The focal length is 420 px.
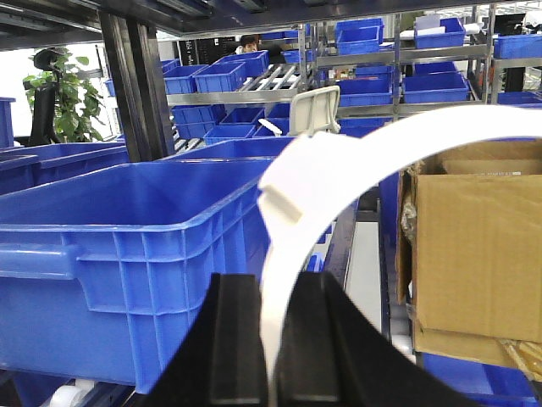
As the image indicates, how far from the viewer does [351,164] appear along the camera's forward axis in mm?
96

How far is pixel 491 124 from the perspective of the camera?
93 millimetres

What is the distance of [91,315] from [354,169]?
0.368 m

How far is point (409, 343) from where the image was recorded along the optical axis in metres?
0.463

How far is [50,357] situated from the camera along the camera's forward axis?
416 millimetres

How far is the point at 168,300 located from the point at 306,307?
0.945ft

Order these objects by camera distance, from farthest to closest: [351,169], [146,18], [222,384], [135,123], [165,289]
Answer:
[135,123] > [146,18] > [165,289] > [351,169] > [222,384]

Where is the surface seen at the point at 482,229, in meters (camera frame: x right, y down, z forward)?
(0.195, 0.034, 0.389)

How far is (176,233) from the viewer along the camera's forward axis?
1.126ft

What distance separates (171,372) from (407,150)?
66 mm

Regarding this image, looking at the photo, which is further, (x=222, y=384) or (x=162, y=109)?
(x=162, y=109)

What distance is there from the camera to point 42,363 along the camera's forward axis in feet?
1.377

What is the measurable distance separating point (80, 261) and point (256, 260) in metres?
0.233

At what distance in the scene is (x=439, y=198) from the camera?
0.396m

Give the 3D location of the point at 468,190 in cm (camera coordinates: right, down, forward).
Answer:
(18.2, -0.2, 38.7)

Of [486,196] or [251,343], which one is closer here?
[251,343]

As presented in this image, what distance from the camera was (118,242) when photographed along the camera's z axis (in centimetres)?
35.0

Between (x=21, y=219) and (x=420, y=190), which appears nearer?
(x=420, y=190)

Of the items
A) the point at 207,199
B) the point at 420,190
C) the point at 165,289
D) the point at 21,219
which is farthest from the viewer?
the point at 207,199

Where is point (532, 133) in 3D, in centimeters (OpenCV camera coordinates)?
(5.9, -1.3, 9.5)

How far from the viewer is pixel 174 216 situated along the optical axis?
800 mm

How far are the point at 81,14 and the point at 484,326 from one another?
0.985 meters

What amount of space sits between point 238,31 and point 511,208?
2.797 ft
